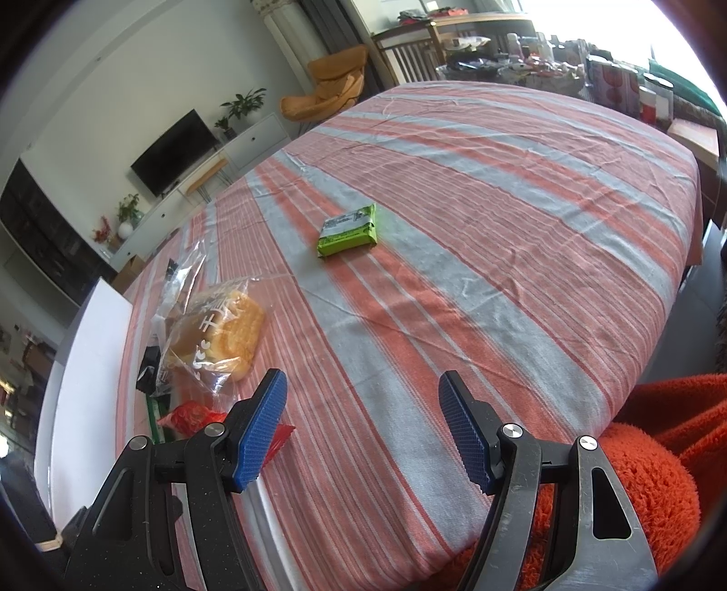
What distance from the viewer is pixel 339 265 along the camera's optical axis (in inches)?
9.27

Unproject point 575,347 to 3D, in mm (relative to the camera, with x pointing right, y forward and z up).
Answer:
(118, 120, -25)

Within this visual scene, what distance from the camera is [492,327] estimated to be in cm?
15.0

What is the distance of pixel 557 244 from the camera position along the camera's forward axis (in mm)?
159

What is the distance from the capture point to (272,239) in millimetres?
316

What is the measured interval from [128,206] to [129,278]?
781 mm

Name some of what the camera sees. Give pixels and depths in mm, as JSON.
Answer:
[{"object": "flat lime-green packet", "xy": [348, 230], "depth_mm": 238}]

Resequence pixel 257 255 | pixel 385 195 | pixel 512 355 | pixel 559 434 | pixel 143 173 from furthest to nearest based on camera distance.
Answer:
pixel 143 173 → pixel 257 255 → pixel 385 195 → pixel 512 355 → pixel 559 434

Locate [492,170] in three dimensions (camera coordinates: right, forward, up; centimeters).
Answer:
(13.1, 23.3, 12.9)

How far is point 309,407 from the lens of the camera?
0.168 m

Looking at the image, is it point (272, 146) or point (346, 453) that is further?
point (272, 146)

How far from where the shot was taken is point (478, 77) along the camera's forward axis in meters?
0.562

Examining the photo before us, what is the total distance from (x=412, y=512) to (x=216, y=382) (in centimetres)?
14.4

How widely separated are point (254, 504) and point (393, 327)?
152 millimetres

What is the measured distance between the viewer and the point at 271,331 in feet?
0.730

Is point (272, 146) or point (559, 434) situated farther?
point (272, 146)

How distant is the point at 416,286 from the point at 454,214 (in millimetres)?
78

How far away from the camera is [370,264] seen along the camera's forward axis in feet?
0.726
